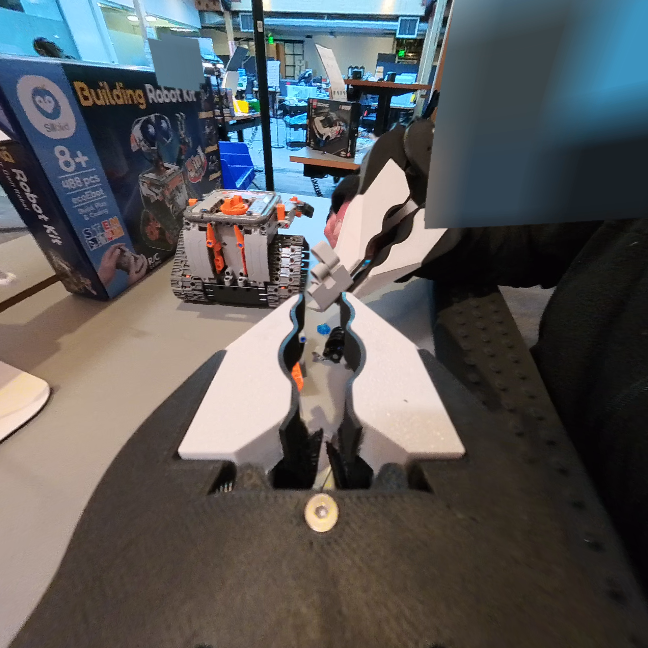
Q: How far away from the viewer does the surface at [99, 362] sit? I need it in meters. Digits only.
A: 0.271
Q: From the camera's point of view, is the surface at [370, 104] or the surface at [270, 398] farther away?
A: surface at [370, 104]
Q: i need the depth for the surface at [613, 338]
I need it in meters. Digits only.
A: 0.194
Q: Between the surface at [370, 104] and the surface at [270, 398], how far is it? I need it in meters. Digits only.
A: 4.819
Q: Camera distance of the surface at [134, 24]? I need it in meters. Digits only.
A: 4.911
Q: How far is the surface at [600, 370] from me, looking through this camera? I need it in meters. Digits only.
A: 0.198
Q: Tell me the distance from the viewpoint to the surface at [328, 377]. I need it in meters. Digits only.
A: 0.273
